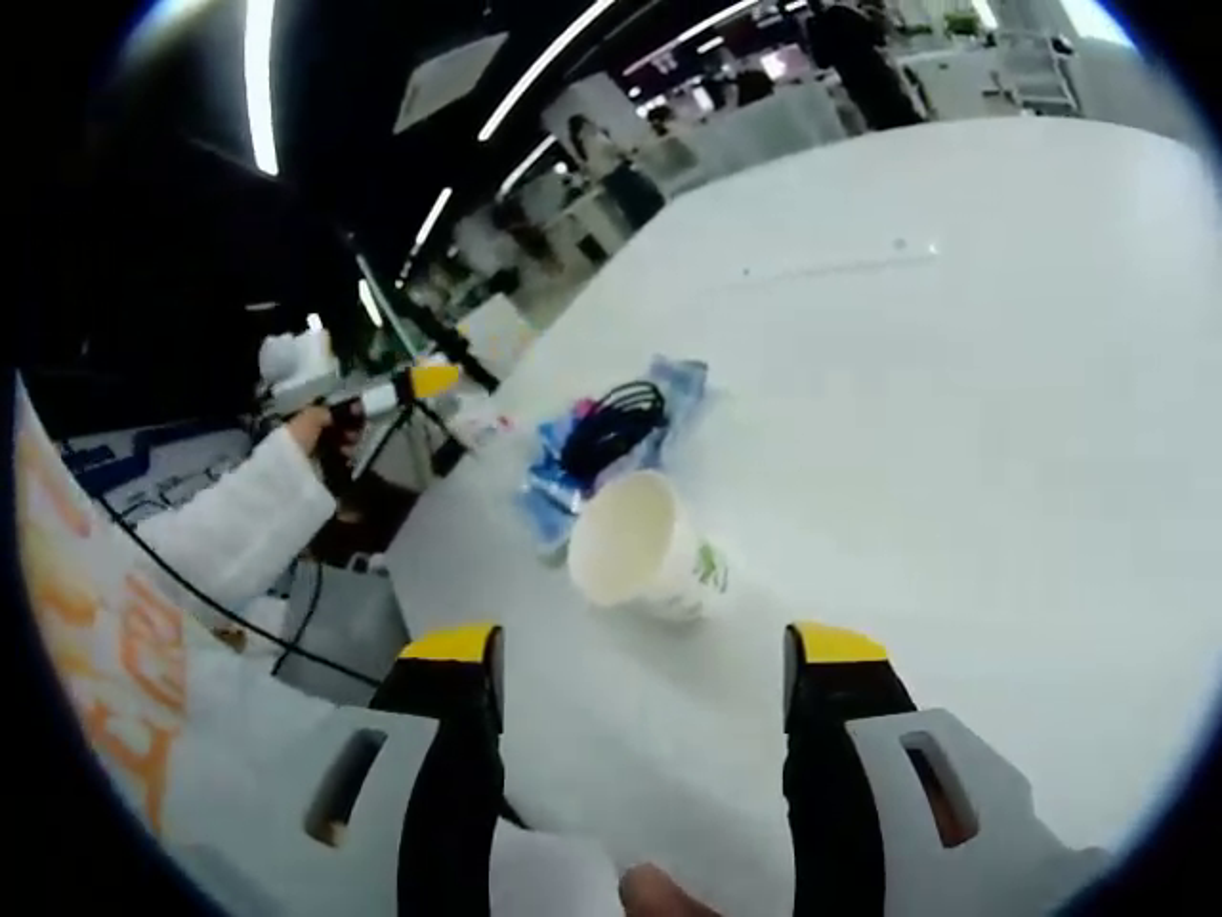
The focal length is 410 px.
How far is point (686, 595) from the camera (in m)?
0.186
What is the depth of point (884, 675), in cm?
6.7
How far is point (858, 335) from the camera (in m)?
0.281
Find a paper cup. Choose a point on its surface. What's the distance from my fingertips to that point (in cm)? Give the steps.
Where the fingertips would meet: at (667, 612), depth ≈ 12.8 cm
Paper cup: at (638, 554), depth ≈ 20.4 cm
Forward = object depth - fingertip depth = 20.4 - 12.8 = 7.6 cm
Right of the fingertips ≈ -0.9 cm
Down from the fingertips ≈ 0.0 cm
Distance = sqrt(forward^2 + right^2 + down^2) = sqrt(7.6^2 + (-0.9)^2 + 0.0^2) = 7.7 cm
